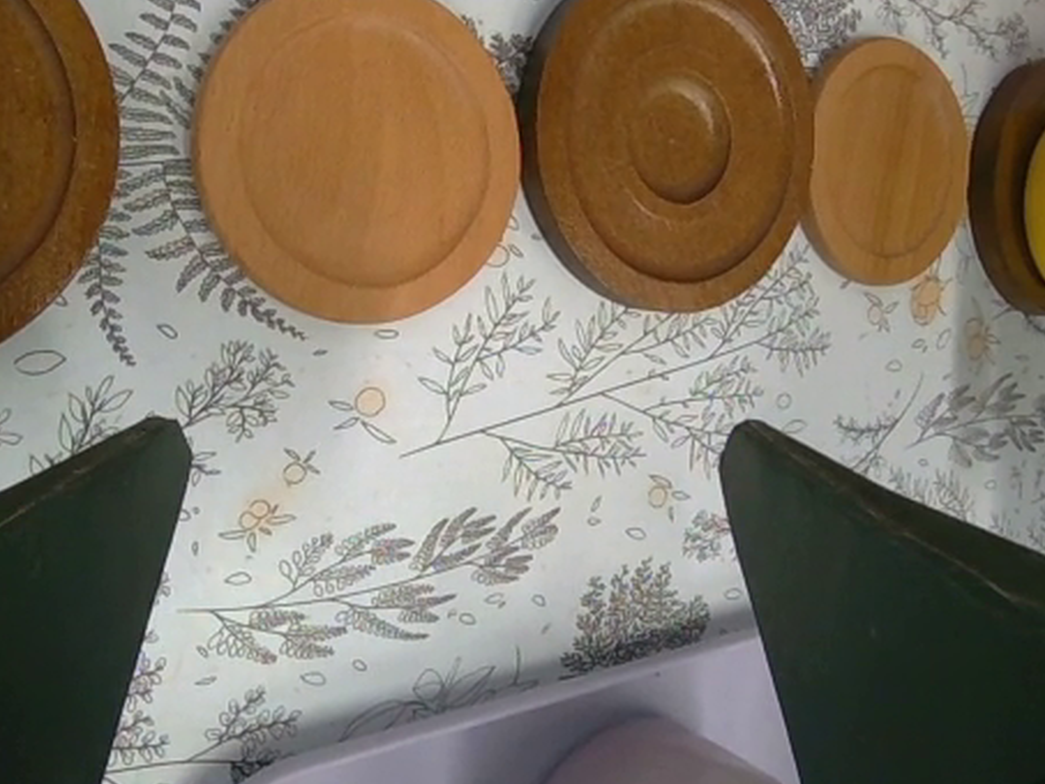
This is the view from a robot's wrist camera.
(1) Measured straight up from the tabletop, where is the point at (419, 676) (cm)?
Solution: 0.0
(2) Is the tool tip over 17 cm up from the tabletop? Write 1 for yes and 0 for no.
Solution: 0
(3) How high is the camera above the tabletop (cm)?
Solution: 22.9
